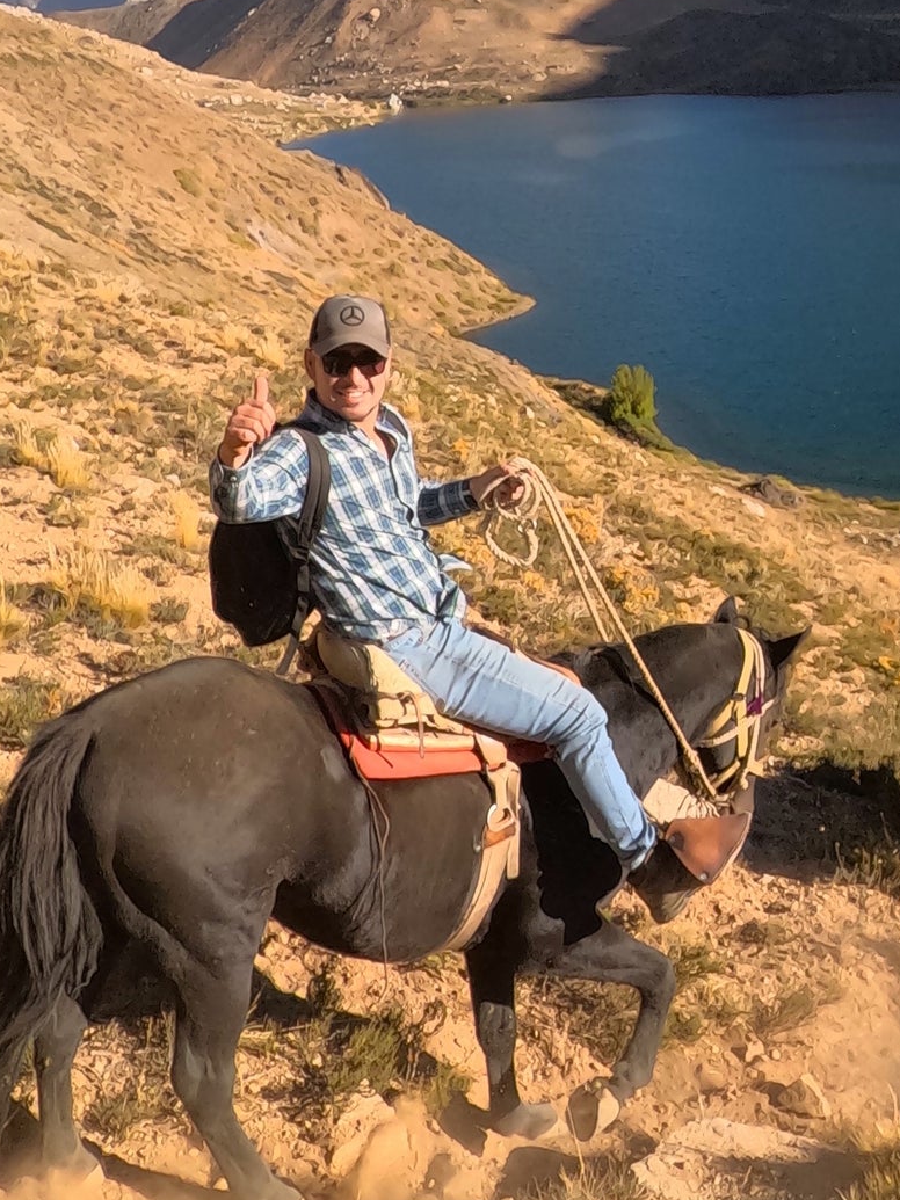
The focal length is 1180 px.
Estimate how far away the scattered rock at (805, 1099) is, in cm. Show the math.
Endpoints: (799, 1075), (826, 1120)
Actual size ≈ 20.8 cm
Size in the image = √((826 - 799)² + (1120 - 1075)²) = 52 px
Distance from the camera = focal length · actual size / size in the image = 1180 · 20.8 / 52 = 472.0 cm
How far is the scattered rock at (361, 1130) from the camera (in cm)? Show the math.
Endpoints: (384, 1100), (327, 1170)
Actual size ≈ 33.1 cm
Size in the image = √((384 - 327)² + (1170 - 1100)²) = 90 px
Distance from the camera = focal length · actual size / size in the image = 1180 · 33.1 / 90 = 434.0 cm
